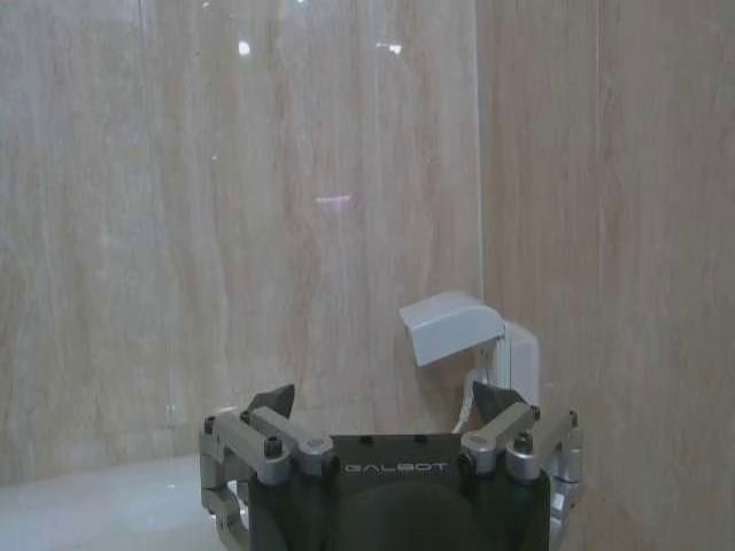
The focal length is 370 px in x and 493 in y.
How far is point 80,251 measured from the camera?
0.486 meters

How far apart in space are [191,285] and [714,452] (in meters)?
0.547

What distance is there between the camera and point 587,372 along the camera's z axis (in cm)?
34.3

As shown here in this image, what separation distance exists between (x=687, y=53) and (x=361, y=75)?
0.379 m

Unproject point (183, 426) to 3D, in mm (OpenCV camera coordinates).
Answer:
(-271, 149, 525)

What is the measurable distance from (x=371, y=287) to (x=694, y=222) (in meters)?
0.362

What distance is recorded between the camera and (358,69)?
1.719 ft

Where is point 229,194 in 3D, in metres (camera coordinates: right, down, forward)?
(-0.198, -0.095, 0.508)

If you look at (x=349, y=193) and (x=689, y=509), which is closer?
(x=689, y=509)

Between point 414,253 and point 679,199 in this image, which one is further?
point 414,253

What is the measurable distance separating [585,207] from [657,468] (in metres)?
0.167

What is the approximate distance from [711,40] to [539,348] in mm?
234

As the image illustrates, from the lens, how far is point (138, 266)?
498 millimetres

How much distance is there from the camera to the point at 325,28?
1.698 ft

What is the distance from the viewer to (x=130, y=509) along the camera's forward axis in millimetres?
392

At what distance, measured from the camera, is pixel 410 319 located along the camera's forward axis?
394mm

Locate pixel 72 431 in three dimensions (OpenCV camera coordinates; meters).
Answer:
(-0.418, 0.150, 0.509)

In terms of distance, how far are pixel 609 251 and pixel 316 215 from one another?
35.3 cm

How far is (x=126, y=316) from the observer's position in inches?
19.75

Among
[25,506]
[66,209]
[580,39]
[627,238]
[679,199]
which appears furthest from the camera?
[66,209]

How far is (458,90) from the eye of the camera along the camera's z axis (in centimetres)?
54.0

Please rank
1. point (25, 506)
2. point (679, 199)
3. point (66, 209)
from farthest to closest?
point (66, 209) > point (25, 506) > point (679, 199)

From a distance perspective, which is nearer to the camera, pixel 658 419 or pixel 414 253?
pixel 658 419
